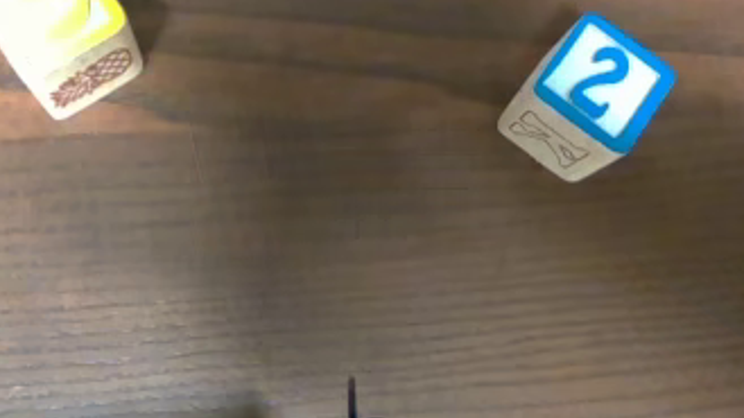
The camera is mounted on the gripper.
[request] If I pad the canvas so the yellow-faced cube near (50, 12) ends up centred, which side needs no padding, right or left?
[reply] right
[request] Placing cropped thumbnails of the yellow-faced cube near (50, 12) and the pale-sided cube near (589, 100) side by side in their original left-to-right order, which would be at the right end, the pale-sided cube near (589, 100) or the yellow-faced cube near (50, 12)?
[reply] the pale-sided cube
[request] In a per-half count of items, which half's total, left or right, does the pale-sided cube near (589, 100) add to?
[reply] right
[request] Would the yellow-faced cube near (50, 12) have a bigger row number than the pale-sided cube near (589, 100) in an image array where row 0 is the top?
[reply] no
